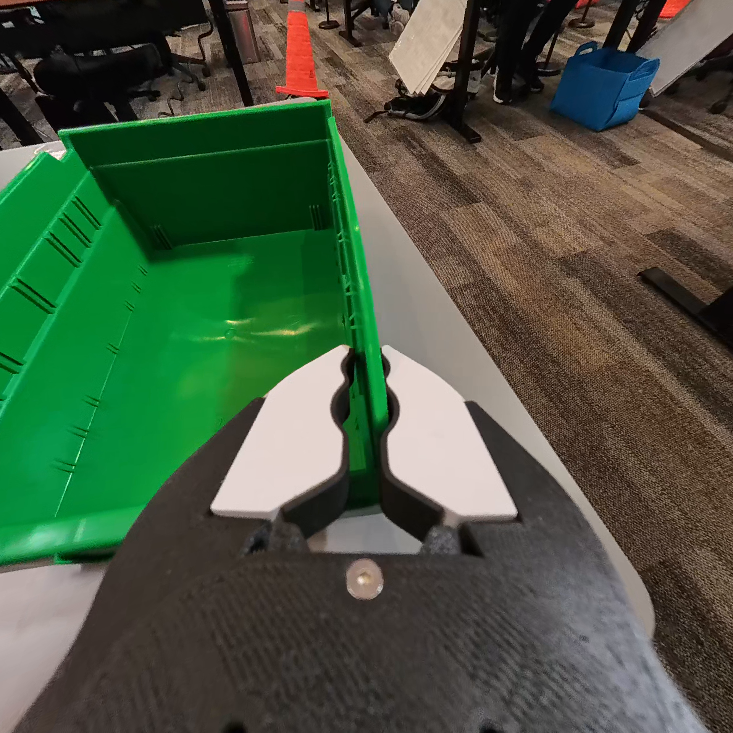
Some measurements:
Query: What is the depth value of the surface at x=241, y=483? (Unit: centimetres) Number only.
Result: 7.0
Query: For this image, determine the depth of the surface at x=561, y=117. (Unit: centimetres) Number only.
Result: 203.0
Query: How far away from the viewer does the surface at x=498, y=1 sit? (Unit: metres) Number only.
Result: 1.695
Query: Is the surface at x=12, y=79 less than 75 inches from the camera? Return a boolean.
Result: False
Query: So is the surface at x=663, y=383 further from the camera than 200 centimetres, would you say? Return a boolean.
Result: False
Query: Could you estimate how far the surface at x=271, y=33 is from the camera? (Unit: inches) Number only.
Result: 141.0
